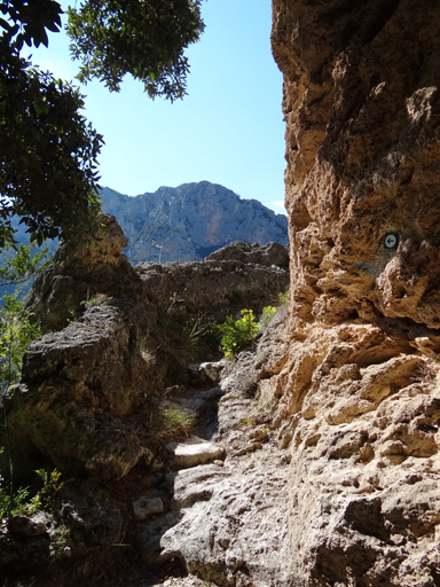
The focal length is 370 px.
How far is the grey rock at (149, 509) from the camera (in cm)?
378.7
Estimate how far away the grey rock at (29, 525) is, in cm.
304.3
